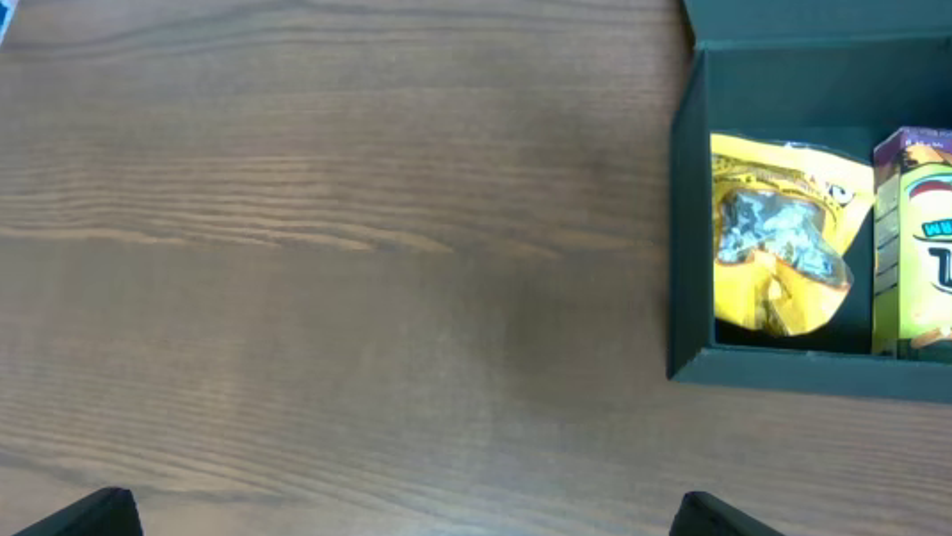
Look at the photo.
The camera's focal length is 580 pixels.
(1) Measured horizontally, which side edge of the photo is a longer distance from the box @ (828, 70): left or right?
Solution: left
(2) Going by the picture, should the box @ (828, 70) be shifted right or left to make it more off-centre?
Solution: right
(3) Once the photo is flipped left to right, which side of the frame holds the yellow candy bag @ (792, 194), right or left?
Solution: left
